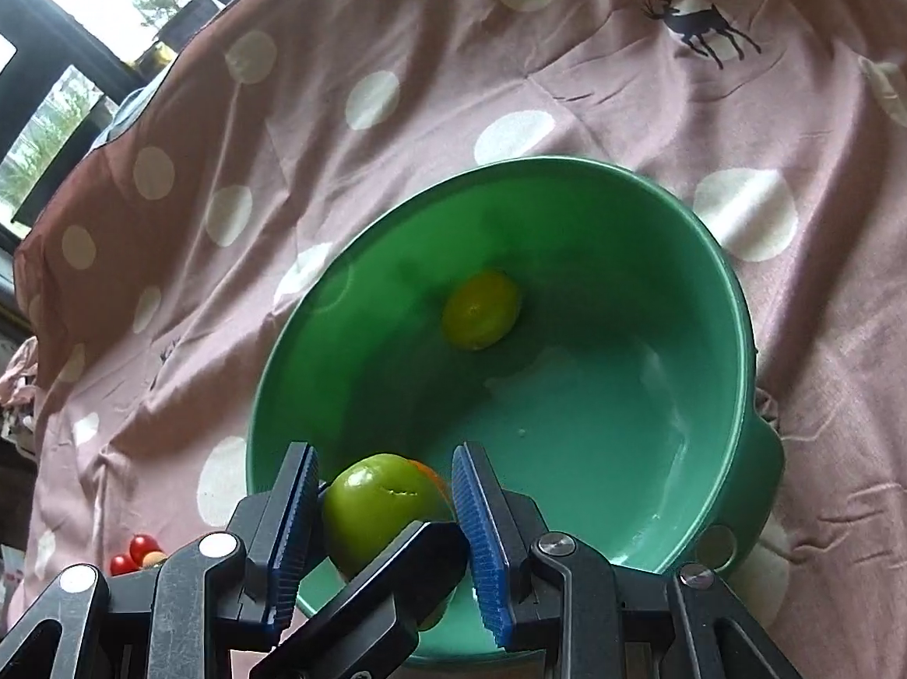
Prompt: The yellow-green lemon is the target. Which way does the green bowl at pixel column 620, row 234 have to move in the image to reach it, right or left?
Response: Left

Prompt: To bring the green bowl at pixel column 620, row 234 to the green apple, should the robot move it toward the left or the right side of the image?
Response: Left

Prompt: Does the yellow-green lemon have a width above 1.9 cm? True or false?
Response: True

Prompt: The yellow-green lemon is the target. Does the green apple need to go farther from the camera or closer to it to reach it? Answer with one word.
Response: Farther

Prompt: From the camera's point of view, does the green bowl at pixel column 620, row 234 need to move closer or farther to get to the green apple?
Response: Closer

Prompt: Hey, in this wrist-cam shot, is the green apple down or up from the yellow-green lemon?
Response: Down

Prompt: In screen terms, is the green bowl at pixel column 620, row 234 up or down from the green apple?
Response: Up

